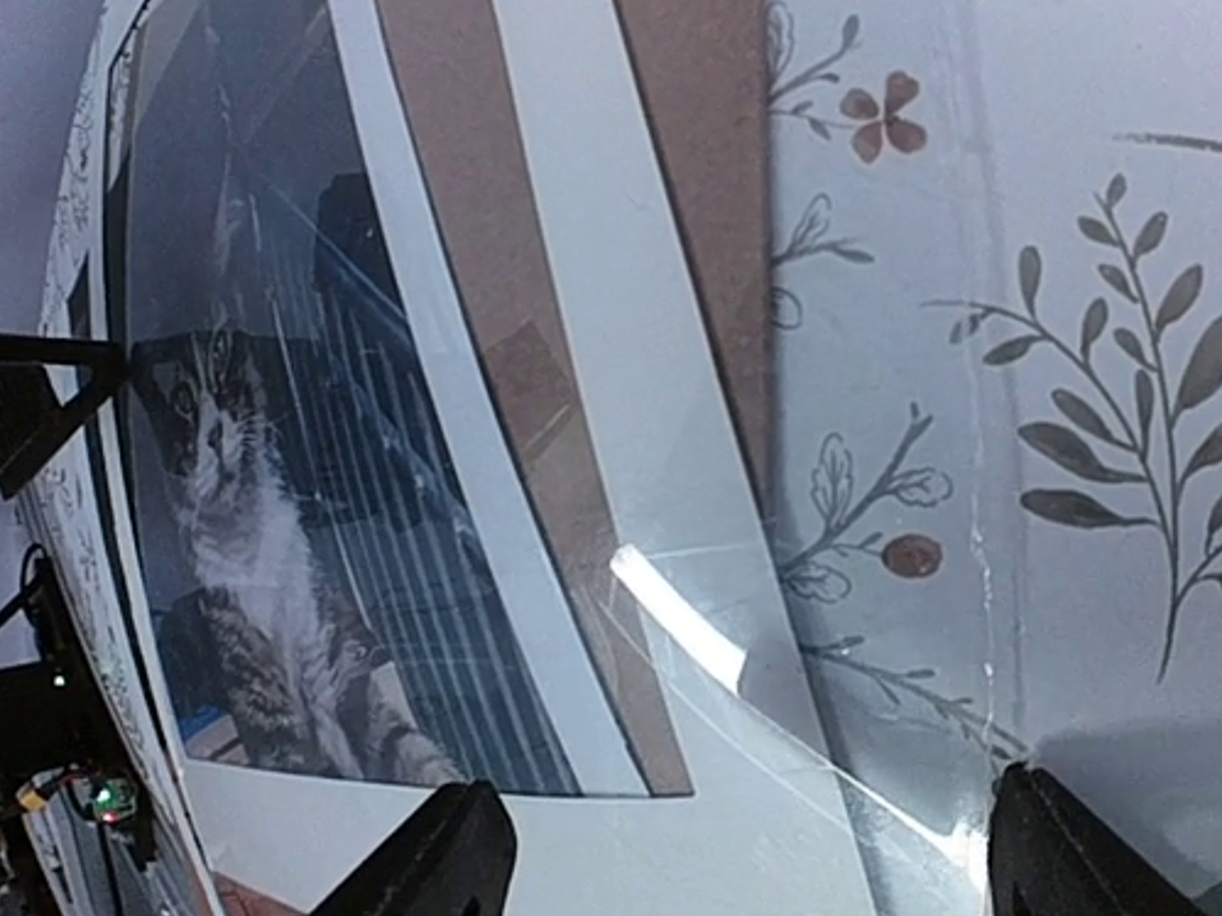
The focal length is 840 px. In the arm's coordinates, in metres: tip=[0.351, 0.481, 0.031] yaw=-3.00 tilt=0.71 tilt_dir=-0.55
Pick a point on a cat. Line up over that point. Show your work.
Cat: at (299, 657)
Spot straight below the gripper: (810, 772)
Offset right in the picture ≈ -0.144 m
Offset up in the picture ≈ -0.012 m, after correcting for the viewing angle (in raw pixels, the point is above the landing spot)
Picture right, in the arm's axes = (cos(yaw), sin(yaw)) = (cos(-3.00), sin(-3.00)) = (-0.990, -0.141)
Picture up, in the arm's axes = (-sin(yaw), cos(yaw)) = (0.141, -0.990)
Move = offset right × picture right + offset up × picture up = -0.144 × (-0.990, -0.141) + (-0.012) × (0.141, -0.990) = (0.141, 0.032) m
New position = tip + move = (0.351, 0.481) + (0.141, 0.032) = (0.492, 0.513) m
Length of the move = √(0.141² + 0.032²) = 0.145 m
Lined up before the move (within 0.02 m)? 0.145 ≥ 0.02, so no
